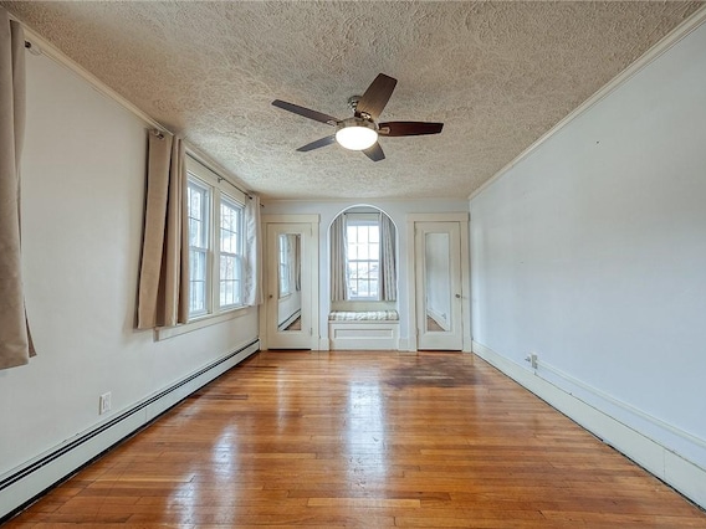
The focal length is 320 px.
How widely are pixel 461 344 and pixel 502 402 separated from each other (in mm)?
2019

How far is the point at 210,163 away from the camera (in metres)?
3.44

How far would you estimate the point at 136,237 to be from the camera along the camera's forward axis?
2.43 m

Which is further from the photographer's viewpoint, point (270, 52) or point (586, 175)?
point (586, 175)

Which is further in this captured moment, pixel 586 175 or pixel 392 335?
pixel 392 335

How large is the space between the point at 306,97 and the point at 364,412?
98.4 inches

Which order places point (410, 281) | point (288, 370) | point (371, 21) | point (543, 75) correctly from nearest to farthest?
point (371, 21)
point (543, 75)
point (288, 370)
point (410, 281)

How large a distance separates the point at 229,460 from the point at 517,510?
5.43 feet

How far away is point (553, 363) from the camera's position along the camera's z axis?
281 centimetres

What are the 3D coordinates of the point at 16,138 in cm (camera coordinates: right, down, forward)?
(-154, -58, 146)

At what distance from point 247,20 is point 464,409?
312 cm

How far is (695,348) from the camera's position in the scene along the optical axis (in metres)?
1.60

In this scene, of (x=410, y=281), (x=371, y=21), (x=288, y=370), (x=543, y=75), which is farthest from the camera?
(x=410, y=281)

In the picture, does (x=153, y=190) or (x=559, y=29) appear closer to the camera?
(x=559, y=29)

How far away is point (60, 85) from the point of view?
1.81 metres

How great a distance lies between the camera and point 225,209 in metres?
4.09

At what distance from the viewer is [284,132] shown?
2.70 metres

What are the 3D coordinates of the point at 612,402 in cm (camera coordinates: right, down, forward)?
(175, 94, 214)

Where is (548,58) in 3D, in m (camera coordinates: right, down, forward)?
(1.13, -1.18, 1.83)

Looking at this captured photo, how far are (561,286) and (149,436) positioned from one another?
3.42m

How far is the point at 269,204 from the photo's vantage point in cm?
514

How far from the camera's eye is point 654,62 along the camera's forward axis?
5.87 feet

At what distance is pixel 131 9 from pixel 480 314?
4.63 meters
